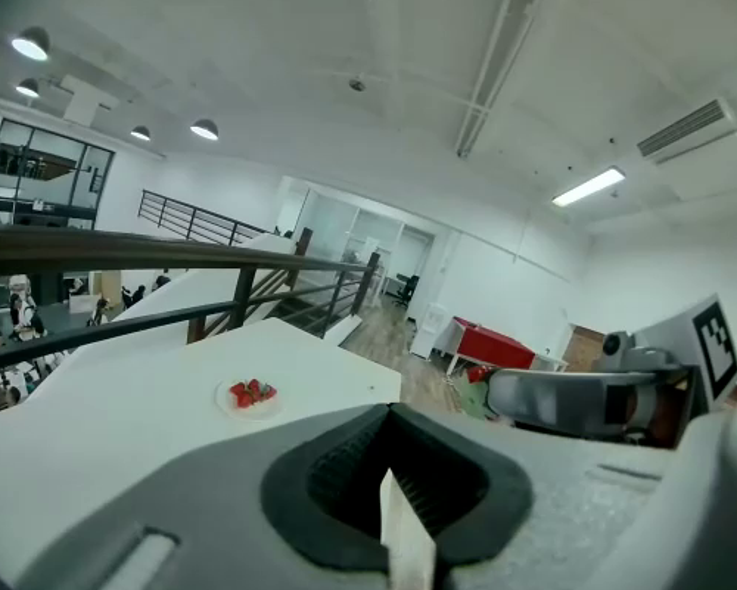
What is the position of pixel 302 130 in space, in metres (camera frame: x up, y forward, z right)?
(3.169, 3.677, -1.320)

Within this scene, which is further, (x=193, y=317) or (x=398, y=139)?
(x=398, y=139)

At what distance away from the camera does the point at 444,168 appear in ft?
11.22

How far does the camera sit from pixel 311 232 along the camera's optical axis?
405.6 centimetres

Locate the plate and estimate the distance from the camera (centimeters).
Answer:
(227,400), 41.9 centimeters

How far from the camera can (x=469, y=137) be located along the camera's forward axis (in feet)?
8.95

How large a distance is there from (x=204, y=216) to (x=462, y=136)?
5.59 meters

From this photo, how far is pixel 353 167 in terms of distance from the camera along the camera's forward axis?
144.93 inches

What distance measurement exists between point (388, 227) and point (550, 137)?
412.8 cm

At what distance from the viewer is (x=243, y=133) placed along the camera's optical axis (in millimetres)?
3837

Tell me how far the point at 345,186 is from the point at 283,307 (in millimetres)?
2396

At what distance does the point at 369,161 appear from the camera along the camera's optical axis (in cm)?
362.2

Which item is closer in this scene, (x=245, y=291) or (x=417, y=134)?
(x=245, y=291)

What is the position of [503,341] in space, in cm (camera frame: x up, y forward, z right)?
(-65.7, 273.8, 187.6)

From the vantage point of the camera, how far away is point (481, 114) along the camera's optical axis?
2119 mm

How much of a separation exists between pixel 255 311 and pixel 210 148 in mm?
4113

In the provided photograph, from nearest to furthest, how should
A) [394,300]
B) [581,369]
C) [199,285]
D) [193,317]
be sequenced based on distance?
[193,317] < [199,285] < [581,369] < [394,300]

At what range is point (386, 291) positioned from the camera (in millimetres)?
6911
